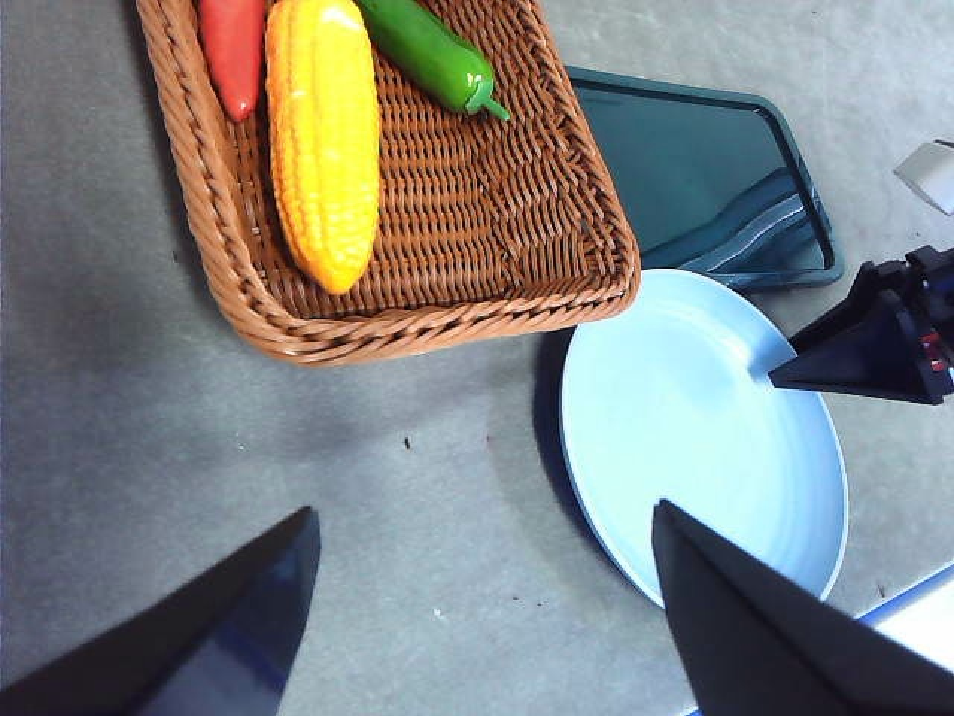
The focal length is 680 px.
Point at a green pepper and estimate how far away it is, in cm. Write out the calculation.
Location: (428, 51)
Edge pixels: (415, 81), (453, 33)
Size in the image = √((453 - 415)² + (81 - 33)²) = 61 px
True size ≈ 3.1 cm
Depth = focal length · true size / size in the image = 680 · 3.1 / 61 = 34.6 cm
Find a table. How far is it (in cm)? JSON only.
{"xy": [181, 449], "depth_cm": 26.2}
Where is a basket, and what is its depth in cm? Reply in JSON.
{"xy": [492, 254], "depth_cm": 35.3}
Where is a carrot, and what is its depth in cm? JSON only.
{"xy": [233, 51], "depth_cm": 29.0}
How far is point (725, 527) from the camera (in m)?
0.38
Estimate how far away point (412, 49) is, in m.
0.34
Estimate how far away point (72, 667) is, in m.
0.07
